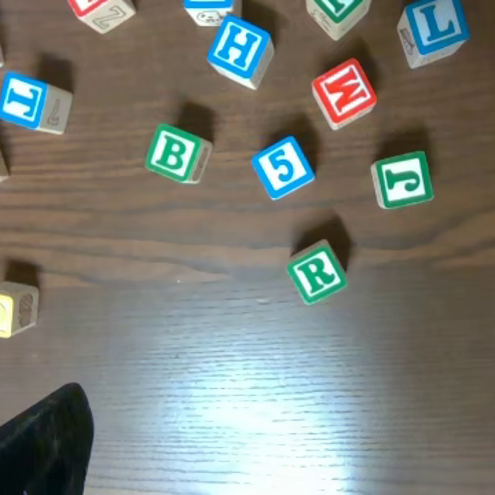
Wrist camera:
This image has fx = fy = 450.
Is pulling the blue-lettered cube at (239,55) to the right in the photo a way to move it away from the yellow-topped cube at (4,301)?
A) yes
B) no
A) yes

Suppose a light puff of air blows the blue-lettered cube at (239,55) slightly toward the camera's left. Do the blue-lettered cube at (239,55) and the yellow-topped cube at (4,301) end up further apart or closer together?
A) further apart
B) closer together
B) closer together

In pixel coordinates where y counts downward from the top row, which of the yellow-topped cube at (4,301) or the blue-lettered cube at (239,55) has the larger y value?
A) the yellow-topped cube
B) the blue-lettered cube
A) the yellow-topped cube

